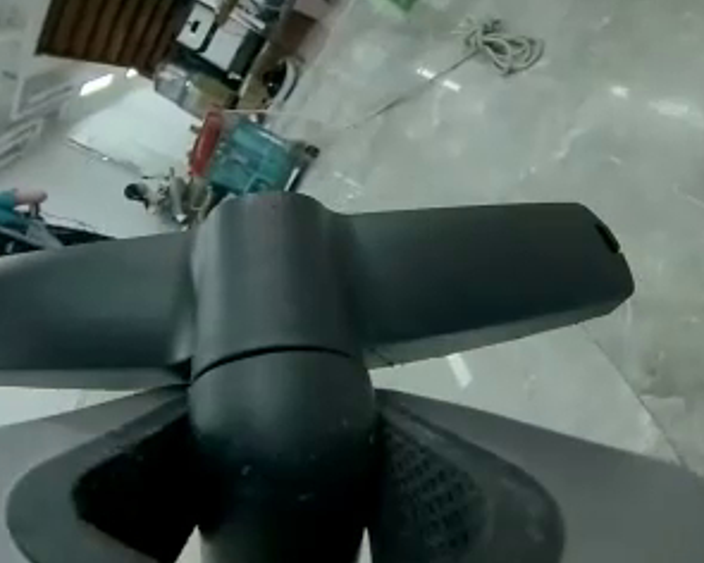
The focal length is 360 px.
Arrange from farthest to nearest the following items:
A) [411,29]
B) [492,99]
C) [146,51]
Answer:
1. [146,51]
2. [411,29]
3. [492,99]

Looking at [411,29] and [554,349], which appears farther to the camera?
[411,29]

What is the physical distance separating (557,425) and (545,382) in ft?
0.153

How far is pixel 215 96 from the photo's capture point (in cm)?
358.4

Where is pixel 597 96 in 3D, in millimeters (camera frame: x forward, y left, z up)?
(404, -337, 226)

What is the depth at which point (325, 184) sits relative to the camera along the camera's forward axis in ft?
3.572

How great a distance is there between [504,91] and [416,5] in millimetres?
721

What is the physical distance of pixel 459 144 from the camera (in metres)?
0.624

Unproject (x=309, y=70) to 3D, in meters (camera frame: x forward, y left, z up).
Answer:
(2.035, 0.243, 1.342)

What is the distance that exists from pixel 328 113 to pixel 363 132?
1.504 feet

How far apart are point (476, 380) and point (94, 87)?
6.635m

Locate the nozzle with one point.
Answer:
[280, 308]

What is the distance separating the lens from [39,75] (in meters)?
2.733

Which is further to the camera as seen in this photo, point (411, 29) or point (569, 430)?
point (411, 29)

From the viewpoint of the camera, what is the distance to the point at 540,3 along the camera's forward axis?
521mm

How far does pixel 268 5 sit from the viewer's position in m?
2.880

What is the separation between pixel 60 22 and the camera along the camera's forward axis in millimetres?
2453

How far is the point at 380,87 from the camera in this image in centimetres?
100.4
